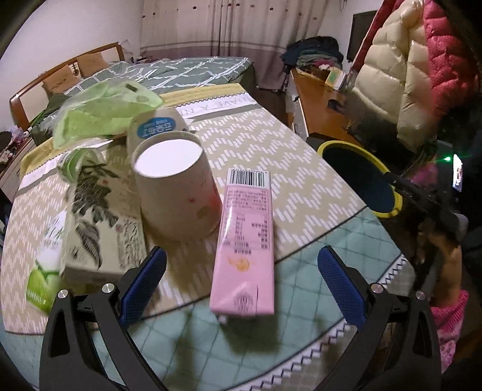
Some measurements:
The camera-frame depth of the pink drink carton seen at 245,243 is 12 cm.
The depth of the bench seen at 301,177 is 24 cm.
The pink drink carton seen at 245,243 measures 4 cm across.
